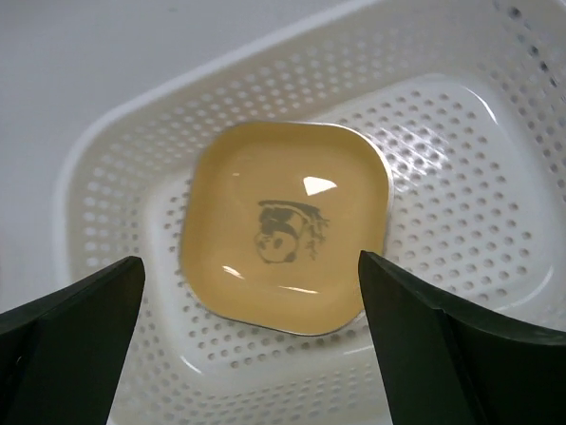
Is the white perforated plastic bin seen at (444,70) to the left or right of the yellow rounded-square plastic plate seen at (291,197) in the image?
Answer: right
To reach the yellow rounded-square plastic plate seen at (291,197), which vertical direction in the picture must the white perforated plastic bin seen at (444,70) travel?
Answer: down
